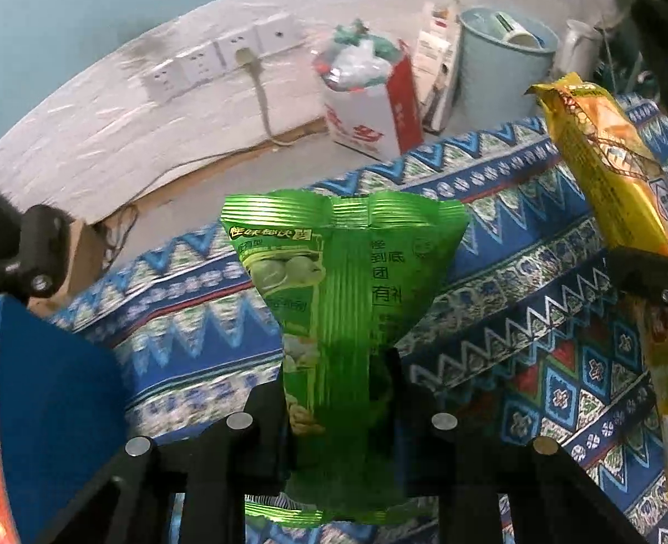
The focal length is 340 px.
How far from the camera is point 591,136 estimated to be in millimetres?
104

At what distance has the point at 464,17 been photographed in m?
0.57

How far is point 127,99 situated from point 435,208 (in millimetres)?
743

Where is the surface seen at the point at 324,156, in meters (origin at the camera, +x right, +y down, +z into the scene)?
(-0.024, -0.276, 0.787)

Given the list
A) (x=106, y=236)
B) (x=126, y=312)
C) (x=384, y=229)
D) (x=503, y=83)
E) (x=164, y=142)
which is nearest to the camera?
(x=384, y=229)

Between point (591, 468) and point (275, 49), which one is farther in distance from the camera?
point (275, 49)

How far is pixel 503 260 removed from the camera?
218mm

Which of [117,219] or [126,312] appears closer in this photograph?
[126,312]

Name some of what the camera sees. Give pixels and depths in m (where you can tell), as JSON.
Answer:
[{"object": "green snack bag", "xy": [341, 283], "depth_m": 0.088}, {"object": "blue box", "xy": [36, 394]}, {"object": "wall power strip", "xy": [224, 55], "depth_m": 0.577}, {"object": "red-and-white box", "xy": [374, 105], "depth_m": 0.555}, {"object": "pale blue bin", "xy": [502, 66], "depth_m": 0.561}, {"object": "patterned blue tablecloth", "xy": [535, 283], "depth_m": 0.208}]

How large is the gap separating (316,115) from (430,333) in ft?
2.41

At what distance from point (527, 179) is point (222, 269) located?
0.24 metres

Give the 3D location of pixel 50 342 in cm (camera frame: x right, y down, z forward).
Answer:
(-16.9, 4.2, 14.6)

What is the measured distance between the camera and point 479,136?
0.795 feet

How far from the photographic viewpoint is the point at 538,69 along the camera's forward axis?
54.1cm

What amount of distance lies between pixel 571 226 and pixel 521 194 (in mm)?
50

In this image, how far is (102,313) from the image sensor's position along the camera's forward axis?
22.2 centimetres

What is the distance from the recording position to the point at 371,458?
0.08m

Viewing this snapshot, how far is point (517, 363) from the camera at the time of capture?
18.9 centimetres
